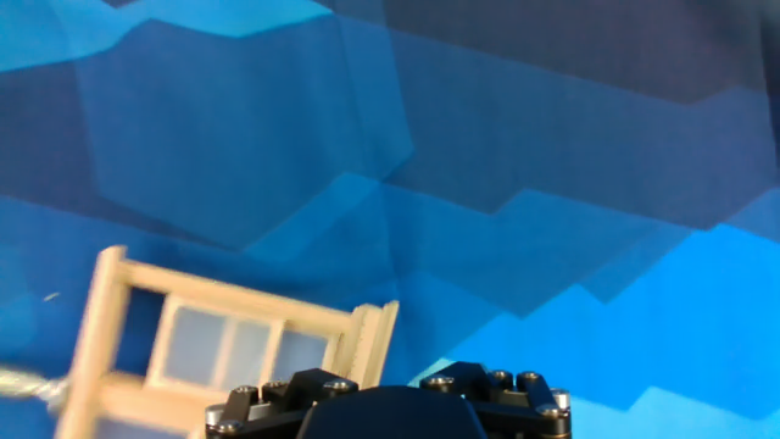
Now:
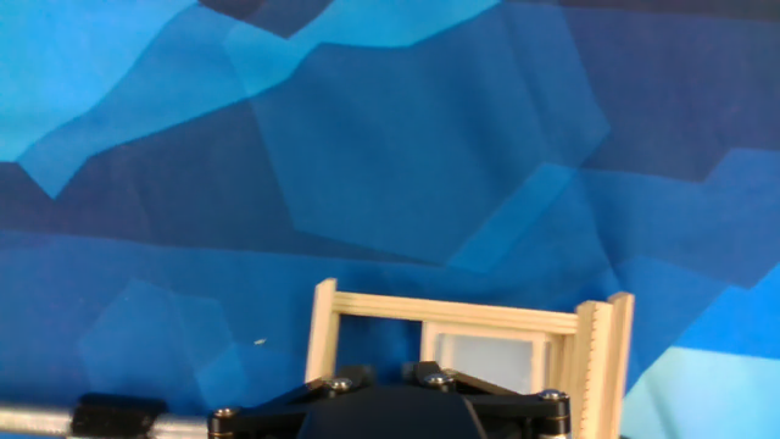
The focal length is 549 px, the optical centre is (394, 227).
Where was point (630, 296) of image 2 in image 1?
[397, 305]
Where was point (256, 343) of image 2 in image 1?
[46, 299]
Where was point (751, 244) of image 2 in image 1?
[524, 277]
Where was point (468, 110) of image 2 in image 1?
[285, 109]
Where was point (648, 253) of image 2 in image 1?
[431, 270]
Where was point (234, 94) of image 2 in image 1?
[58, 53]
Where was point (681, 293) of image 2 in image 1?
[455, 311]
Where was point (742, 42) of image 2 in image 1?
[548, 91]
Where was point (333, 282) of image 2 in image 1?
[121, 249]
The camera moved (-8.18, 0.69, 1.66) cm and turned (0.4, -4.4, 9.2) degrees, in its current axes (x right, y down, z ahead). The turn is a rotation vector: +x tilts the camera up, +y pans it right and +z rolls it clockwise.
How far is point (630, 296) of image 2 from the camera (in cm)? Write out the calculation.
Same point in image 1: (397, 305)
Lens distortion: small
Without the rotation = (397, 305) rotated by (-0.4, 4.4, -9.2) degrees = (452, 304)
Disparity in x = 452 - 630 = -178 px
Pixels from centre = 452 - 394 = 58 px
Depth = (focal length * move right - pixels from centre * move ahead) / disparity = (549 * (-8.18) - 58 * 1.66) / (-178) = (-4490.82 - 96.28) / (-178) = -4587.1 / (-178) = 25.8 cm
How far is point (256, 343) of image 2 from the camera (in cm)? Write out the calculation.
Same point in image 1: (46, 299)
Lens distortion: small
Without the rotation = (46, 299) rotated by (-0.4, 4.4, -9.2) degrees = (117, 349)
Disparity in x = 117 - 256 = -139 px
Pixels from centre = 117 - 394 = -277 px
Depth = (focal length * move right - pixels from centre * move ahead) / disparity = (549 * (-8.18) - (-277) * 1.66) / (-139) = (-4490.82 - (-459.82)) / (-139) = -4031 / (-139) = 29.0 cm
